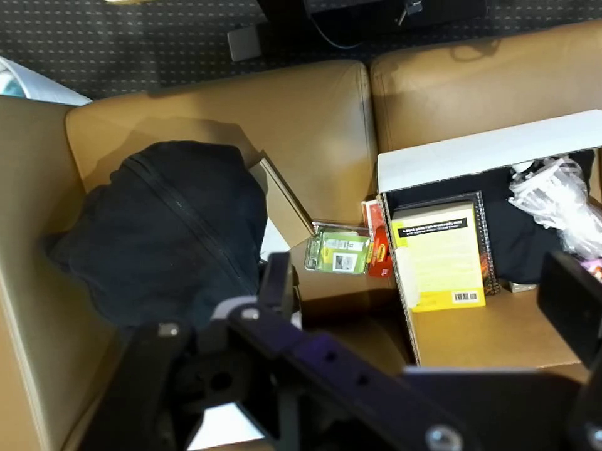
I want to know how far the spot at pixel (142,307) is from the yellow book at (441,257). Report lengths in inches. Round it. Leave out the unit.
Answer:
20
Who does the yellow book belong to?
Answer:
I can't tell from the photo who owns it.
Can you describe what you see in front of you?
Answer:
I'm looking down at a tan, leather-like seat with a bundle of dark cloth on the left and an open cardboard box on the right. The box holds a yellow book, some dark fabric and a clear plastic item, and there are small green and red packages beside it. Dark gripper parts cover some of the bottom of the view, and a dark patterned floor shows at the top.
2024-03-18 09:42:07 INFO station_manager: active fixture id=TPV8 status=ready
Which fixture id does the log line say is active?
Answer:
The active fixture id is TPV8.
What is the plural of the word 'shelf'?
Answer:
Shelves
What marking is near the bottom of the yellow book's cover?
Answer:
A barcode
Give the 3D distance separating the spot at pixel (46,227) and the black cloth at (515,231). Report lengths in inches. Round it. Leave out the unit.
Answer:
32
